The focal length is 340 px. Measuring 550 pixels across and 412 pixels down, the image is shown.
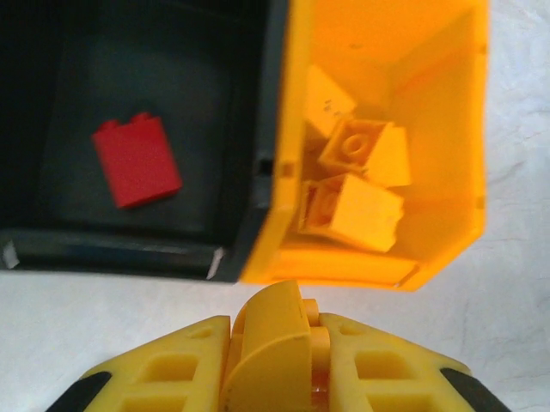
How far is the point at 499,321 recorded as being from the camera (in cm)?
28.3

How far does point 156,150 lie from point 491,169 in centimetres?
27.7

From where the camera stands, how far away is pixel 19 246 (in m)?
0.144

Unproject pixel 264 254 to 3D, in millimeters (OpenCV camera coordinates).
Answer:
(-3, 23, 166)

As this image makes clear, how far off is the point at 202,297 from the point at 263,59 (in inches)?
5.54

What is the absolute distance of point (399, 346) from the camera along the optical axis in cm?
7.0

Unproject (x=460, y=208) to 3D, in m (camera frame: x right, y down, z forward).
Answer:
(0.106, 0.001, 0.187)

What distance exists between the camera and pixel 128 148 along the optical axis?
0.547 ft

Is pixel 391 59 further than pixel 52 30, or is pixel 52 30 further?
pixel 391 59

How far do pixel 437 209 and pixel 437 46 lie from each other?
0.105 metres

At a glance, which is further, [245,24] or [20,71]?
[245,24]

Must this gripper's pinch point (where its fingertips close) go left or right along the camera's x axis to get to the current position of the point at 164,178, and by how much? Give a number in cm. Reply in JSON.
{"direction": "left", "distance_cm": 5.4}

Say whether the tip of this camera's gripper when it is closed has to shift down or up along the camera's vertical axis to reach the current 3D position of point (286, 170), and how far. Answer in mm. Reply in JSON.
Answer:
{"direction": "up", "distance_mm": 51}

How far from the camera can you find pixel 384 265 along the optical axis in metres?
0.200

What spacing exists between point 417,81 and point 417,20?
0.128 ft

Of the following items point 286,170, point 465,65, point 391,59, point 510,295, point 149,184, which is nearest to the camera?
point 286,170

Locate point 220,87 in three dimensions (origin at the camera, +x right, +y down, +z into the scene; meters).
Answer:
(-0.032, -0.077, 0.217)

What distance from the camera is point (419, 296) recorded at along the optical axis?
25.9 centimetres

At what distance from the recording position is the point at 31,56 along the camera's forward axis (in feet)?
0.519

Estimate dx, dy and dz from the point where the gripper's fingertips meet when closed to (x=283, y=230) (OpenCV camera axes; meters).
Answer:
(0.005, -0.024, 0.062)

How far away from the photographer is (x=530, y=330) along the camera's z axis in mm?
293

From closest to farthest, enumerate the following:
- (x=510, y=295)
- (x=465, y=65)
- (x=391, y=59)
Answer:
(x=465, y=65)
(x=391, y=59)
(x=510, y=295)

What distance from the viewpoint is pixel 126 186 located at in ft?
0.544

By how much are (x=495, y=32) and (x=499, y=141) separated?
0.100m

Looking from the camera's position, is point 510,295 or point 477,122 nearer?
point 477,122

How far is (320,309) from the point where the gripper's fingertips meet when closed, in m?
0.148

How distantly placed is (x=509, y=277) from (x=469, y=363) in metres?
0.082
